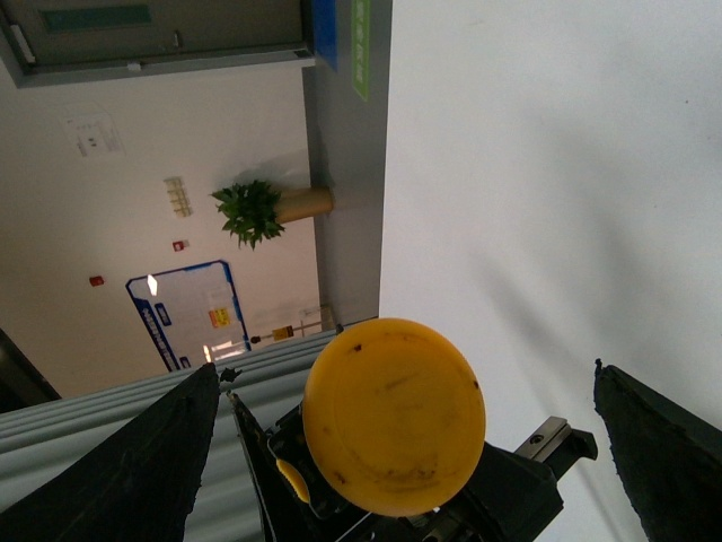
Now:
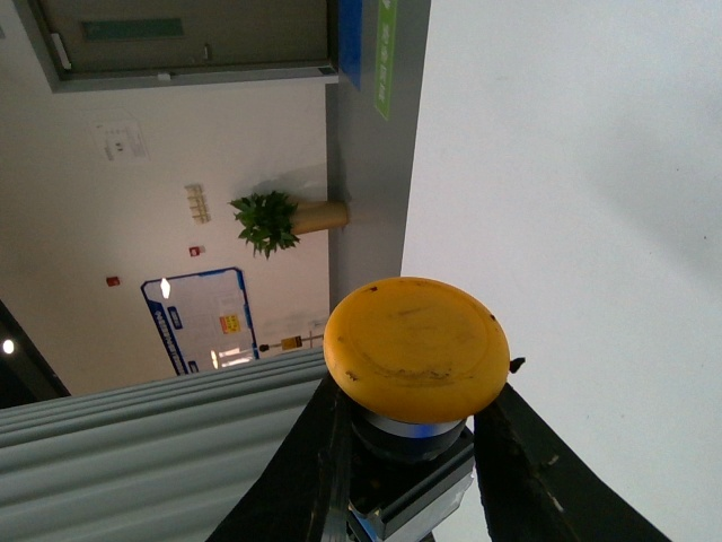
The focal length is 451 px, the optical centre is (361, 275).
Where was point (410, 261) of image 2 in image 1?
[389, 241]
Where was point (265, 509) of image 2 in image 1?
on the gripper
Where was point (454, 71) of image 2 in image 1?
[422, 25]
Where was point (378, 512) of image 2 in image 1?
moved
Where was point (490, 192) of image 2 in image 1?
[467, 158]
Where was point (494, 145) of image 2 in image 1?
[470, 103]
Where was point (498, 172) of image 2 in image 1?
[475, 134]
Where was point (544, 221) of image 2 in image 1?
[528, 185]
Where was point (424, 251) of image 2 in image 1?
[403, 229]
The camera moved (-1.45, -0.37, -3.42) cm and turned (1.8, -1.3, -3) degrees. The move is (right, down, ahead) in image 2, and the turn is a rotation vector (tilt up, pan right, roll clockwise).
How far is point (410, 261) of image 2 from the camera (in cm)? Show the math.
Same point in image 1: (389, 241)
Lens distortion: small
Corrected for the turn = (389, 241) rotated by (-1.8, 1.3, 3) degrees = (401, 257)
Disparity in x = 401 - 410 = -9 px, too small to triangulate
Depth ≈ 55.0 cm
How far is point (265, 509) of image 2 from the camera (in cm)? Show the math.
Same point in image 1: it moves with the camera, so can't triangulate
Depth ≈ 6.0 cm
